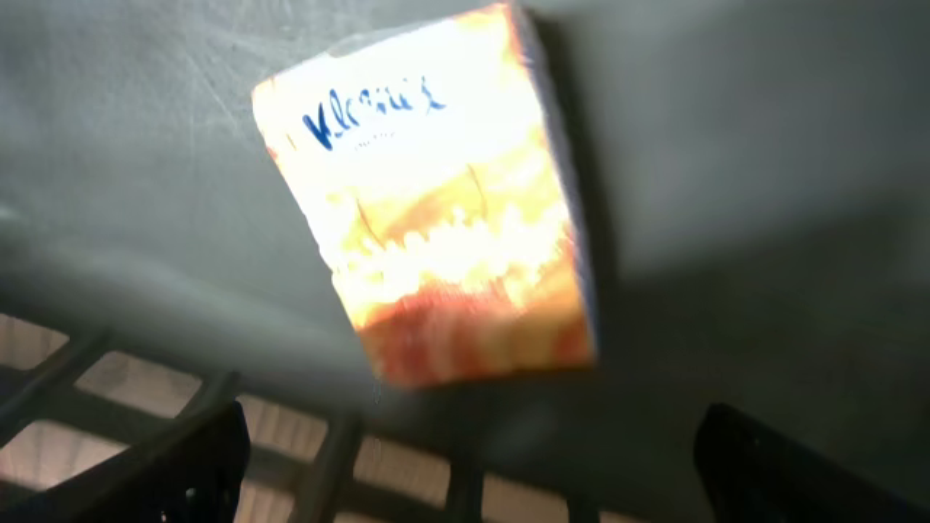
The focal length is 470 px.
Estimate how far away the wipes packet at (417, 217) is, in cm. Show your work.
Physical size ≈ 5.1 cm
Opposite edges: (319, 245), (560, 179)
Size in the image = √((560 - 319)² + (245 - 179)²) = 250 px
Depth = focal length × physical size / size in the image = 470 × 5.1 / 250 = 9.6 cm
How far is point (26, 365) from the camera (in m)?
0.114
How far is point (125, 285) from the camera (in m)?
0.127
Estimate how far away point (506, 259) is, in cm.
9.7
